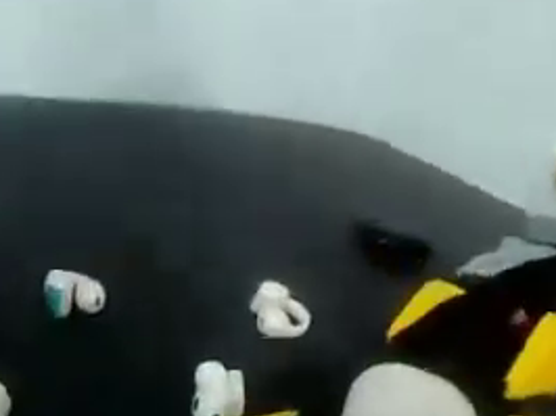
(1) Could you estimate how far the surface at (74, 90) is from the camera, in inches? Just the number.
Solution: 20.8
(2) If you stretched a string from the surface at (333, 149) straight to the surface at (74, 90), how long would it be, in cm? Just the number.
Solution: 37.6
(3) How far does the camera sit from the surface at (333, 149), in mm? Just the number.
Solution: 629
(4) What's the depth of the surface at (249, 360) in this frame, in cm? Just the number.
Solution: 17.6
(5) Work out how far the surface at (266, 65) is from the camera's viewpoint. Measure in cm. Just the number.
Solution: 70.1
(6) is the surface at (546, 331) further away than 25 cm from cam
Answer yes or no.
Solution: no
